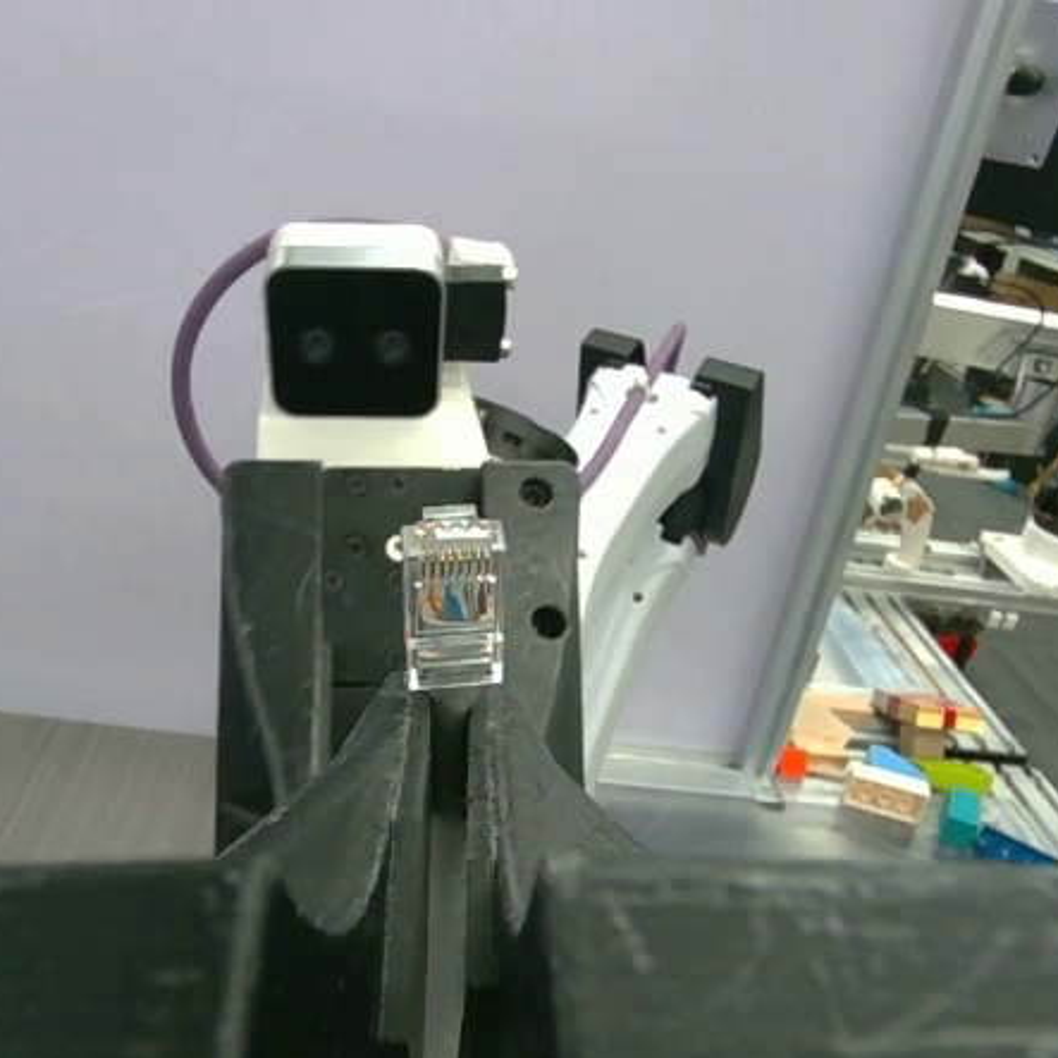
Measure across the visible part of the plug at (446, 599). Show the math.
Physical span: about 1.2 cm
Edge pixels: (404, 599), (502, 599)
Apparent span = 502 - 404 = 98 px
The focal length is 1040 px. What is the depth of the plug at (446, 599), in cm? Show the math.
Depth = focal length * physical span / apparent span = 1040 * 1.2 / 98 = 12.7 cm
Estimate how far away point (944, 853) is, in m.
0.866
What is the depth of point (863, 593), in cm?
131.5
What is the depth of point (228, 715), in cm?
21.3
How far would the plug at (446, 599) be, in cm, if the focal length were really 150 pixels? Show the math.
Depth = focal length * physical span / apparent span = 150 * 1.2 / 98 = 1.8 cm
